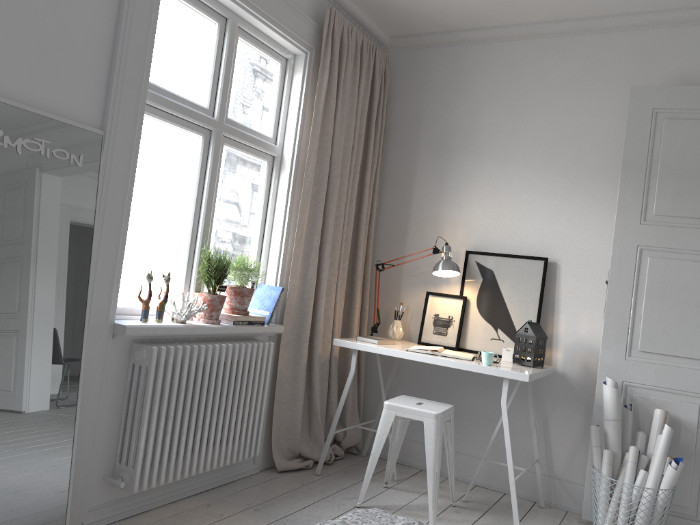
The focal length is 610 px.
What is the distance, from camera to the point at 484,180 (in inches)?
149

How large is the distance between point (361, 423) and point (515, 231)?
150 cm

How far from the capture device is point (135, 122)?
2415mm

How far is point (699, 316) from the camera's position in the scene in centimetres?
308

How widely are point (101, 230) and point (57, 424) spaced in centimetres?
72

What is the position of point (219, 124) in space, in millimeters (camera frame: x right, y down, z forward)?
(-637, -664, 2968)

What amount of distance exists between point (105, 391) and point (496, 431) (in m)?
1.99

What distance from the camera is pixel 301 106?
3414mm

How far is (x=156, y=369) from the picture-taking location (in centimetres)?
252

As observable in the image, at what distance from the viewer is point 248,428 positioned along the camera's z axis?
3078 mm

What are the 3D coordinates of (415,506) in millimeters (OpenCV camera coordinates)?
(337, 1269, 3131)

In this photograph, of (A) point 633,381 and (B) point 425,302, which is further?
(B) point 425,302

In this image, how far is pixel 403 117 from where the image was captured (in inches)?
161

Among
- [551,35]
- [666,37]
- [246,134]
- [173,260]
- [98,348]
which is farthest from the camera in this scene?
[551,35]

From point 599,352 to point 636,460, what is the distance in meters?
0.62

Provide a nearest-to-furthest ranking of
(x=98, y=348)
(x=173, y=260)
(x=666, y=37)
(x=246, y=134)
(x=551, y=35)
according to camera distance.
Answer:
(x=98, y=348) < (x=173, y=260) < (x=246, y=134) < (x=666, y=37) < (x=551, y=35)

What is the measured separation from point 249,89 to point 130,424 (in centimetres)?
177

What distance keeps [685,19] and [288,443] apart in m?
3.20

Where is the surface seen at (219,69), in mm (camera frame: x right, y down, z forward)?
(-641, -935, 2967)

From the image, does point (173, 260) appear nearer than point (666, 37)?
Yes

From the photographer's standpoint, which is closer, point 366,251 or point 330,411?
point 330,411

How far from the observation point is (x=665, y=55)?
132 inches

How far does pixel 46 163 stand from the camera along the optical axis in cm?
209
